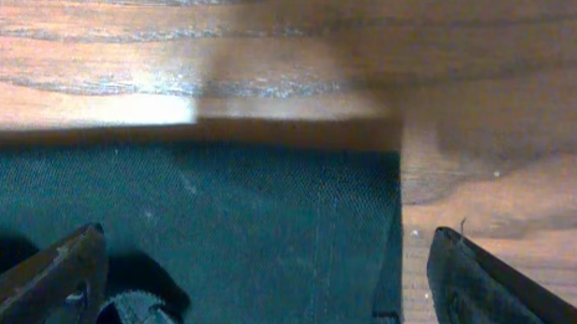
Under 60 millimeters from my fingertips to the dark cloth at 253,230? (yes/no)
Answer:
yes
